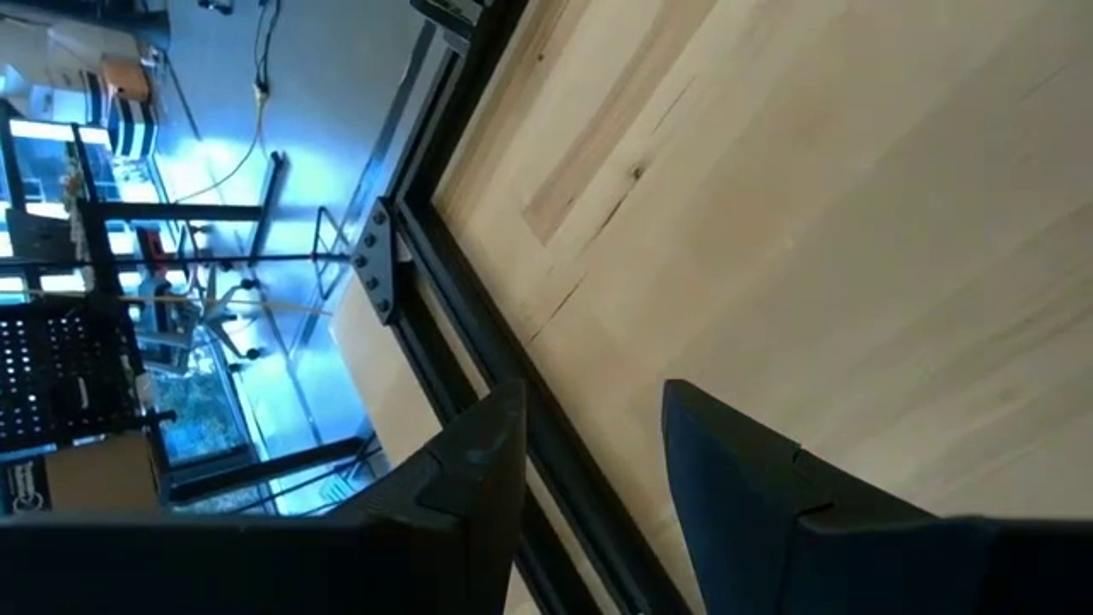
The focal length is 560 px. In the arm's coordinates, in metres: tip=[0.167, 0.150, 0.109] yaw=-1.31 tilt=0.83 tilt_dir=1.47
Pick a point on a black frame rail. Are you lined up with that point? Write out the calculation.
Black frame rail: at (403, 224)
Going straight down, the gripper lands at: (828, 345)
Error right in the image ≈ -0.246 m
Error up in the image ≈ 0.055 m
Image right, in the arm's axes = (cos(yaw), sin(yaw)) = (cos(-1.31), sin(-1.31)) = (0.258, -0.966)
Image up, in the arm's axes = (-sin(yaw), cos(yaw)) = (0.966, 0.258)
Move = error right × image right + error up × image up = -0.246 × (0.258, -0.966) + 0.055 × (0.966, 0.258) = (-0.010, 0.252) m
New position = tip + move = (0.167, 0.150) + (-0.010, 0.252) = (0.157, 0.402) m
Distance to move = √((-0.010)² + 0.252²) = 0.252 m
Lined up (within 0.02 m)? 0.252 ≥ 0.02, so no
